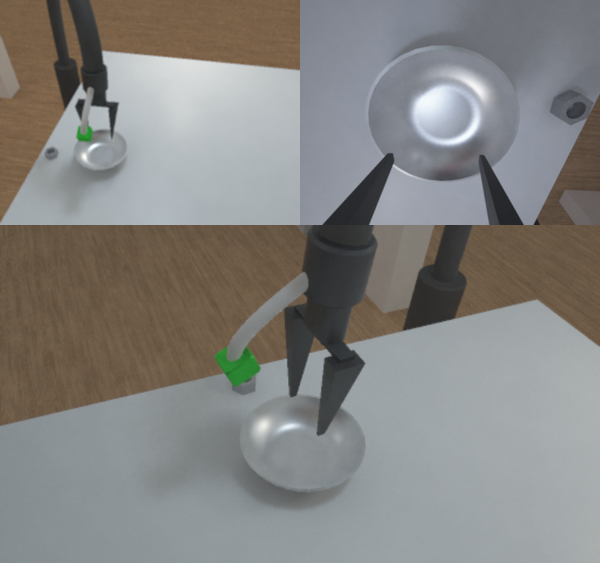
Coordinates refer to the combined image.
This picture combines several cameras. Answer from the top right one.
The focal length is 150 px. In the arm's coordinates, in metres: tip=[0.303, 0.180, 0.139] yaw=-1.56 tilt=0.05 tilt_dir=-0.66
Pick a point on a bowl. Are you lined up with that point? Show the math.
Bowl: pixel (442, 113)
Where the gripper would land: (440, 112)
Error right in the picture ~ 0.002 m
Error up in the picture ~ -0.001 m
Picture right, in the arm's axes = (cos(yaw), sin(yaw)) = (cos(-1.56), sin(-1.56)) = (0.011, -1.000)
Picture up, in the arm's axes = (-sin(yaw), cos(yaw)) = (1.000, 0.011)
Move = error right * picture right + error up * picture up = 0.002 * (0.011, -1.000) + (-0.001) * (1.000, 0.011) = (-0.001, -0.002) m
Target = tip + move = (0.303, 0.180) + (-0.001, -0.002) = (0.302, 0.178) m
Distance to move = sqrt((-0.001)**2 + (-0.002)**2) = 0.002 m
Lined up (within 0.02 m)? 0.002 < 0.02, so yes
